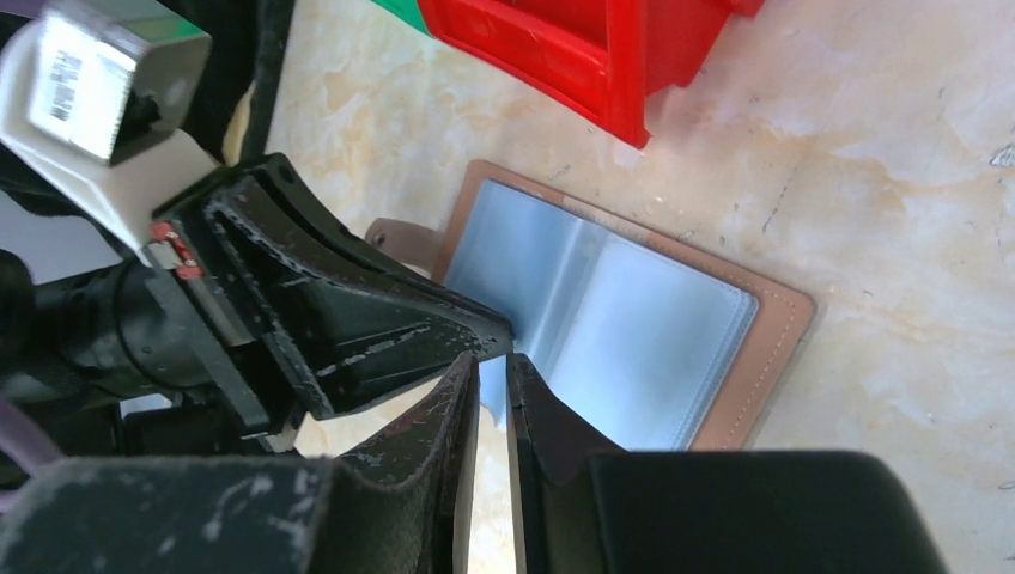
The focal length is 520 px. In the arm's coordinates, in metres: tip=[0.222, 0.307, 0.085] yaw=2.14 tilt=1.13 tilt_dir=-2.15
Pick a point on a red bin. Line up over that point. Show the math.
Red bin: pixel (547, 42)
Spot straight below the gripper: (599, 357)
Error right in the picture ~ 0.004 m
Error up in the picture ~ 0.105 m
Picture right, in the arm's axes = (cos(yaw), sin(yaw)) = (cos(2.14), sin(2.14)) = (-0.539, 0.842)
Picture up, in the arm's axes = (-sin(yaw), cos(yaw)) = (-0.842, -0.539)
Move = error right * picture right + error up * picture up = 0.004 * (-0.539, 0.842) + 0.105 * (-0.842, -0.539) = (-0.091, -0.053) m
New position = tip + move = (0.222, 0.307) + (-0.091, -0.053) = (0.131, 0.254) m
Distance to move = sqrt((-0.091)**2 + (-0.053)**2) = 0.105 m
Lined up before moving (within 0.02 m)? 0.105 >= 0.02, so no
